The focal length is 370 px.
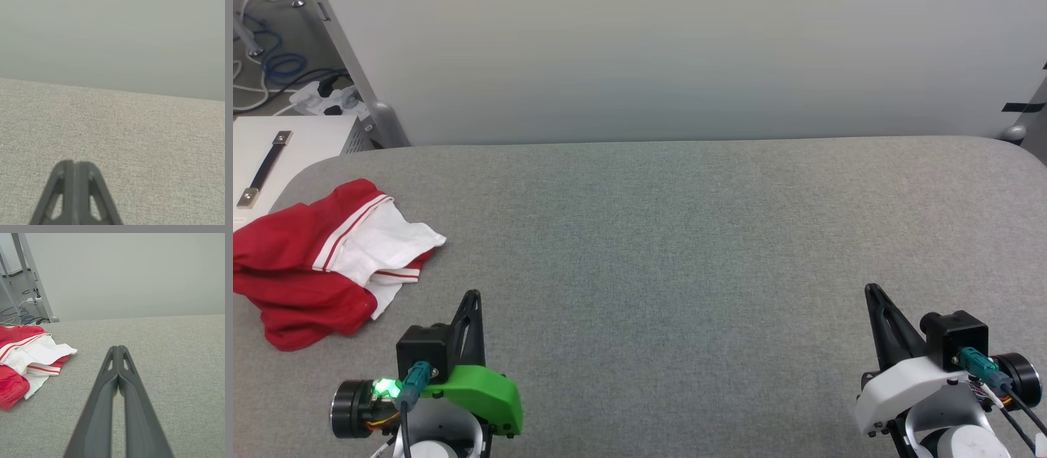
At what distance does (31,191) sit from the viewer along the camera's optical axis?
0.287 m

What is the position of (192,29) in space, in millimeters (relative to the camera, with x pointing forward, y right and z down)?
(626, 126, -132)

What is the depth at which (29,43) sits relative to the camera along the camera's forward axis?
0.665 metres

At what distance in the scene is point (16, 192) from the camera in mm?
283

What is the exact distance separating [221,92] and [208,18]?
0.138m

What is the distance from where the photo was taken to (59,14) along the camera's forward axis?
2.071ft

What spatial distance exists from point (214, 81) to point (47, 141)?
409 millimetres

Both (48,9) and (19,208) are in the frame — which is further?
(48,9)

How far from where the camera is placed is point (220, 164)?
35.4cm

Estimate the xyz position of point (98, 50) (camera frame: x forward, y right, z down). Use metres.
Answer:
(0.660, -0.027, -0.109)

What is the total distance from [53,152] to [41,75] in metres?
0.390

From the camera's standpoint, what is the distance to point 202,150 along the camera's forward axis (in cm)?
36.9

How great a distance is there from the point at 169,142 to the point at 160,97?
109 millimetres

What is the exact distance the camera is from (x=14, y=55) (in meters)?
0.682

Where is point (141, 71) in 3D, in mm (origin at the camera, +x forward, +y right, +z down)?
(675, 49, -71)

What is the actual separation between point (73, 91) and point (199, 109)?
0.494ft

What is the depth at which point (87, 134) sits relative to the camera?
36.4cm

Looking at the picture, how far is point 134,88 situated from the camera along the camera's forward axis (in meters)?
0.692

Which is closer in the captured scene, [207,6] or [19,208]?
[19,208]

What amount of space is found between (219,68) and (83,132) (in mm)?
369
